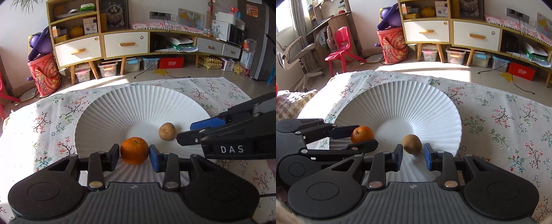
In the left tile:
Which is further into the scene, the orange located at x=134, y=150 or point x=61, y=107? Reply in plain English.
Point x=61, y=107, by depth.
Depth estimate for the white ribbed plate located at x=138, y=107, please. (in millimetres) Reply in plain English.
It's roughly 238 mm from the lens.
From where the camera stands, is point x=203, y=31 or the red bucket located at x=46, y=73 closer? Reply in plain English.
Looks like the red bucket located at x=46, y=73.
How much distance separates the camera from the kiwi located at x=167, y=131, in millimetres? Reply in plain English.
Maybe 188 mm.
